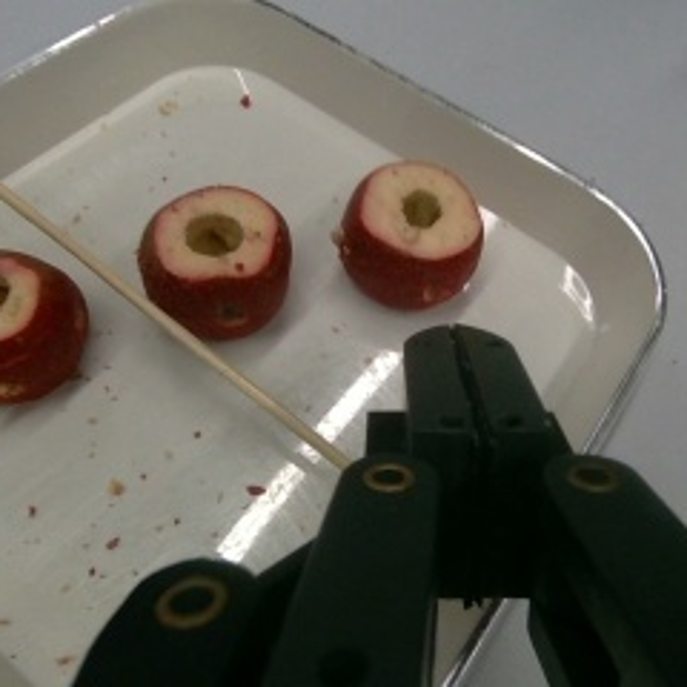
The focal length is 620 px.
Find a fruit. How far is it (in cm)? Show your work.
Position in the image: (216, 250)
Endpoints: (138, 263), (290, 263)
Size in pixels = 290 - 138 = 152 px
Actual size ≈ 2.8 cm
Depth = focal length × actual size / size in pixels = 620 × 2.8 / 152 = 11.4 cm
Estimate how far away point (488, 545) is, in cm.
7.6
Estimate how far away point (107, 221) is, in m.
0.14
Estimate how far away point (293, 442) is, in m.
0.12
